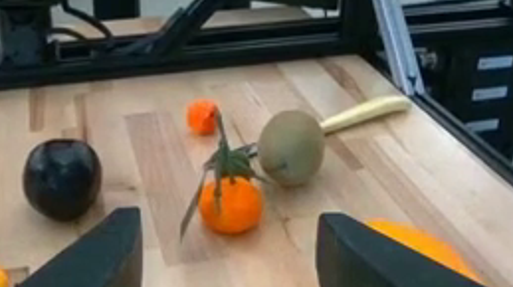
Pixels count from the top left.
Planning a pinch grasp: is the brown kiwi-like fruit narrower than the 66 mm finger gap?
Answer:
yes
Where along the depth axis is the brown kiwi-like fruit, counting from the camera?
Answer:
482 mm
